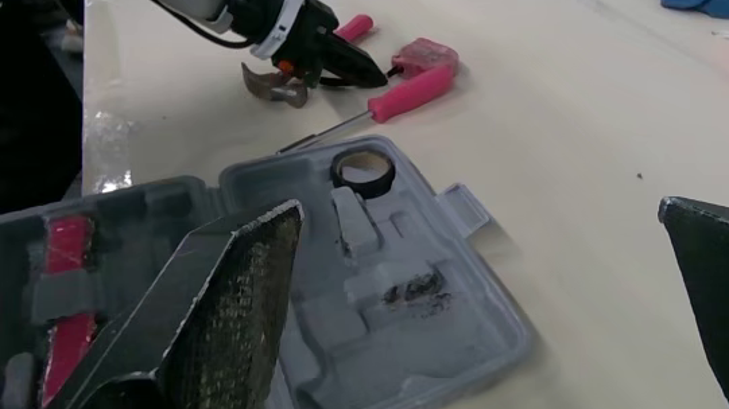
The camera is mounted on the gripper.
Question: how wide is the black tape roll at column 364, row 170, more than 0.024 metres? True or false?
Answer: True.

